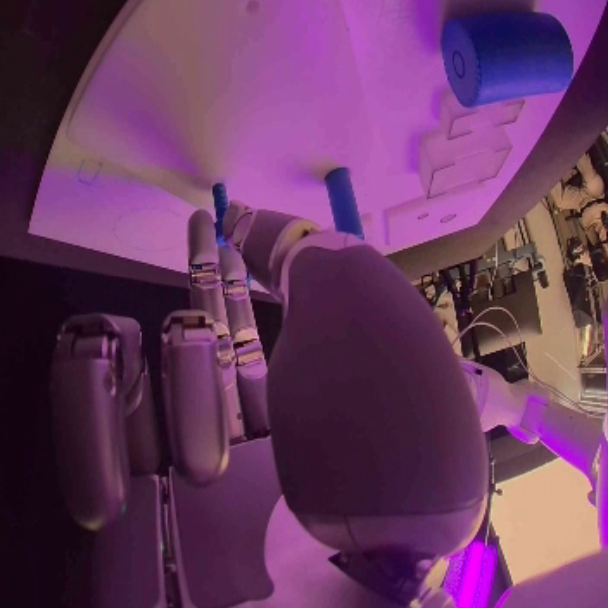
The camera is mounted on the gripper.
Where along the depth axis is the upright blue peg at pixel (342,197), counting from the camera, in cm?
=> The upright blue peg at pixel (342,197) sits about 13.0 cm away.
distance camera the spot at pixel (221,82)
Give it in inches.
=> About 2.9 in from the camera.
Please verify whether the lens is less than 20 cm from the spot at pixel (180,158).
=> Yes
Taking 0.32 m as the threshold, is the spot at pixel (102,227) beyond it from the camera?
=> No
